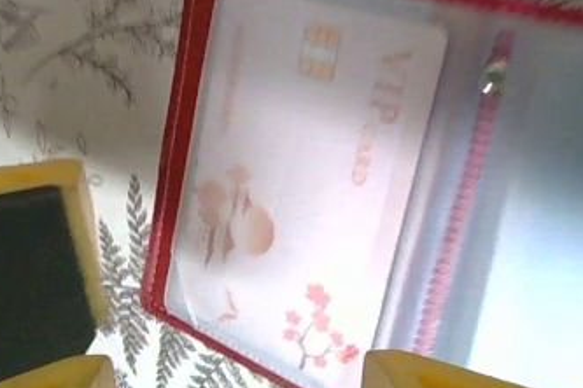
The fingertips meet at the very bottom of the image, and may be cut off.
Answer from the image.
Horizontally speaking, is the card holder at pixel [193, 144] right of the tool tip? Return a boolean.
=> false
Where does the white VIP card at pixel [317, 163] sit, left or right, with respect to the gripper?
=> Right.
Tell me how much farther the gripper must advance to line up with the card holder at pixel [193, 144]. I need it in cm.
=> I'd say 9.9 cm.
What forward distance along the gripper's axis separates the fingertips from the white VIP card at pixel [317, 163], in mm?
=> 77 mm in the pointing direction.
